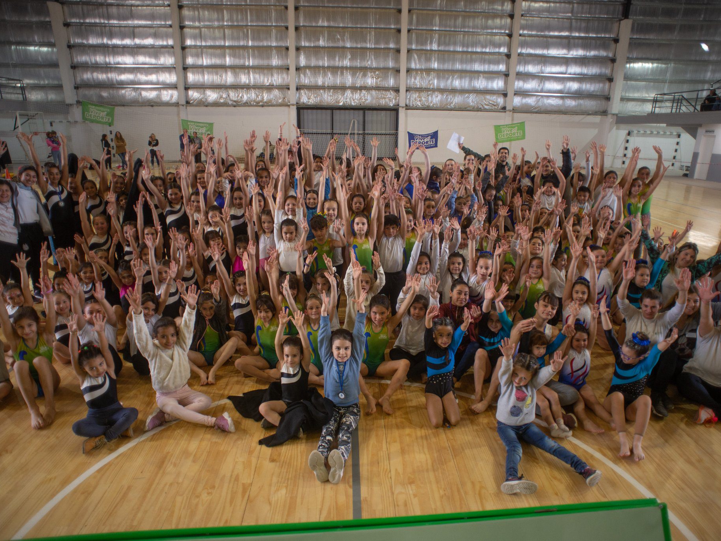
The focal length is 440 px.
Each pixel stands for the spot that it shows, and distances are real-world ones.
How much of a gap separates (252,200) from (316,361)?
244 cm

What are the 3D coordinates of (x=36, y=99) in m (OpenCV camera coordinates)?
(-13.45, -7.11, 18.48)

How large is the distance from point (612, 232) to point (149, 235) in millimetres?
5932

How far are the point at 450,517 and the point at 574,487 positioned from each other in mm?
2480

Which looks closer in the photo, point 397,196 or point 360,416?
point 360,416

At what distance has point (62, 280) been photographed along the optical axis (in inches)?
174

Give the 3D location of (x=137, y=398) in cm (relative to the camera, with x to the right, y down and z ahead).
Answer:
(-202, 116, 401)

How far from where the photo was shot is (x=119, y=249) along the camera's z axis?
236 inches

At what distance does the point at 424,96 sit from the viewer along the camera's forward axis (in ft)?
60.3

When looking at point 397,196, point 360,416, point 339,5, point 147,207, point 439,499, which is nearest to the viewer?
point 439,499

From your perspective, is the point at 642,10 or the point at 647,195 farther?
the point at 642,10

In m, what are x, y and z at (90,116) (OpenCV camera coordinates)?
(-6.03, -3.44, 9.92)

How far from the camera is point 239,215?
573 centimetres

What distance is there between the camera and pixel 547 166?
7.36 meters

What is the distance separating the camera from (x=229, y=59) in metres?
17.8

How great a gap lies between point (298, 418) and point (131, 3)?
19.8 metres

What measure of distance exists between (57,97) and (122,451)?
803 inches

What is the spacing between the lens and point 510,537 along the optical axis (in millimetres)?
1063

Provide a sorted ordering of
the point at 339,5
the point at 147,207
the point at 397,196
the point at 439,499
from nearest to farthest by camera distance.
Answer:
the point at 439,499
the point at 397,196
the point at 147,207
the point at 339,5

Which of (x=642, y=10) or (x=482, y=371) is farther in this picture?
(x=642, y=10)

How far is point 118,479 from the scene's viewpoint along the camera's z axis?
10.1ft

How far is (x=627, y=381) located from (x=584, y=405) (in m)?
0.41

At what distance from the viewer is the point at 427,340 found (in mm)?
3817
